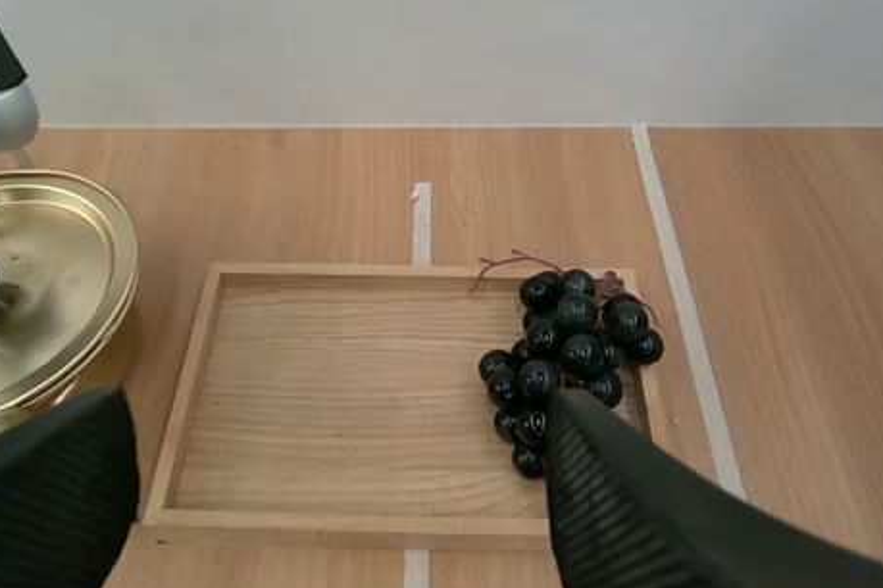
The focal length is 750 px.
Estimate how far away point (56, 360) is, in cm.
36.5
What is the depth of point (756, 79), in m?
0.539
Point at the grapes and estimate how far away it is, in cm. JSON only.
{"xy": [574, 346], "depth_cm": 37.3}
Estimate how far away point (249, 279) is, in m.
0.464
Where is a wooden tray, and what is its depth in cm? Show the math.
Pixel: (345, 402)
Endpoints: (171, 408), (490, 412)
Apparent size = sqrt((490 - 171)^2 + (412 - 408)^2) = 319 px
Actual size ≈ 17.3 cm
Distance = focal length * actual size / apparent size = 750 * 17.3 / 319 = 40.7 cm
